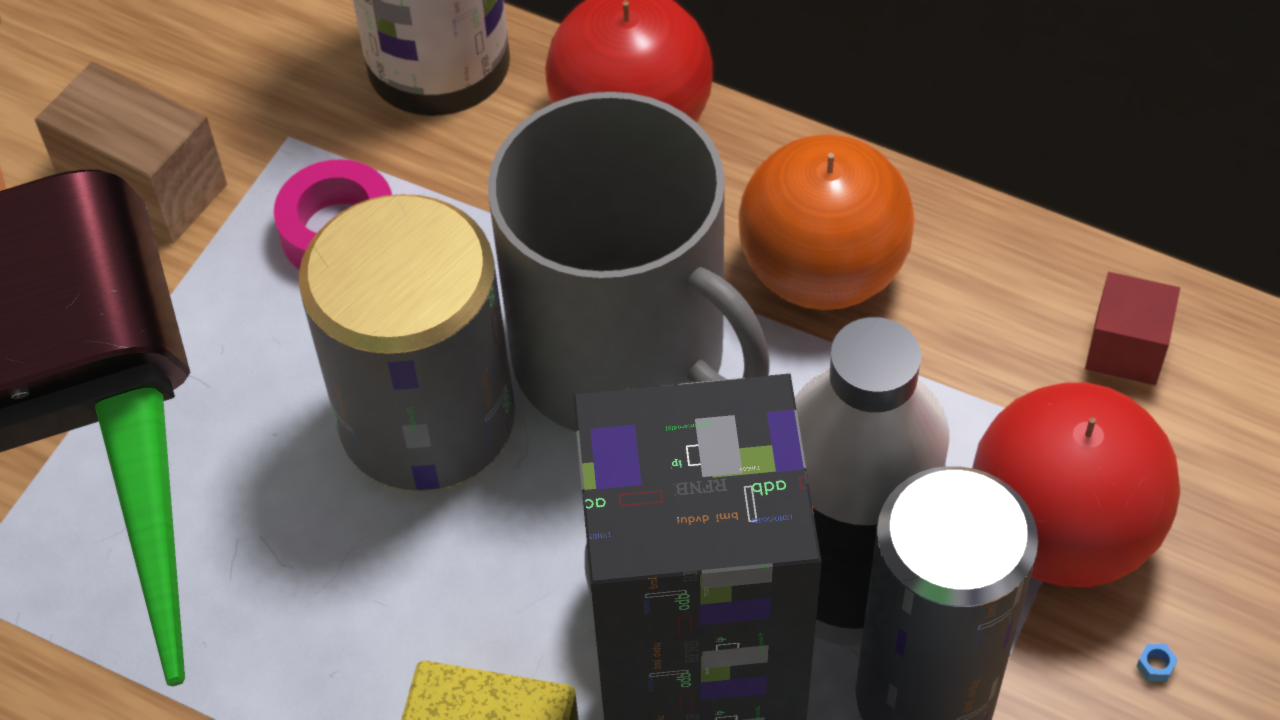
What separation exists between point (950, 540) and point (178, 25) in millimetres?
507

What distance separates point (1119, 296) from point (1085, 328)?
1.26 inches

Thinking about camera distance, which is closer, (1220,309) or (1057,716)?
(1057,716)

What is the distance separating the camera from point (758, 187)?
0.879m

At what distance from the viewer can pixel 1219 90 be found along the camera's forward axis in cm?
120.1

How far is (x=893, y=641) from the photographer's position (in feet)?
2.386

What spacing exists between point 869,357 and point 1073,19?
0.571 m

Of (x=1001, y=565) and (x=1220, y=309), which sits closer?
(x=1001, y=565)

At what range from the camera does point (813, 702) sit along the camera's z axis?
811mm

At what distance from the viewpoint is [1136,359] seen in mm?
877

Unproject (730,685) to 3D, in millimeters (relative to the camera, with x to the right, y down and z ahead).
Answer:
(29, 104, 672)

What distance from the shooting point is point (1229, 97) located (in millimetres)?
1201

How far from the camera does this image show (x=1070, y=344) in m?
0.900

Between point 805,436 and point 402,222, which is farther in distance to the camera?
point 402,222

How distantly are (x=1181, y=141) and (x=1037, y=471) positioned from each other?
0.521 m

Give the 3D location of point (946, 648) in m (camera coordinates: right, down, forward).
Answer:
(0.104, 0.097, 0.713)

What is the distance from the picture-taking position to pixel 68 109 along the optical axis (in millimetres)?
925

